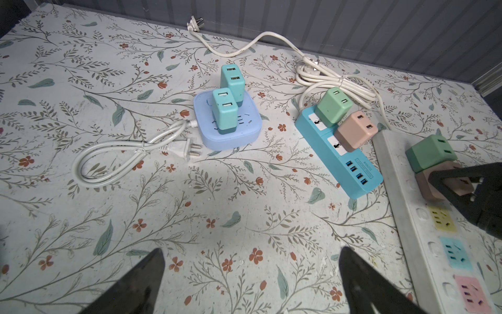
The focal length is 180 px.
one word, left or right: which side of the blue strip is the lilac socket block @ (248,129) on in the picture?
Answer: left
Would 10 cm of travel straight ahead put the fingertips further forward than the blue strip? True or false?
Answer: false
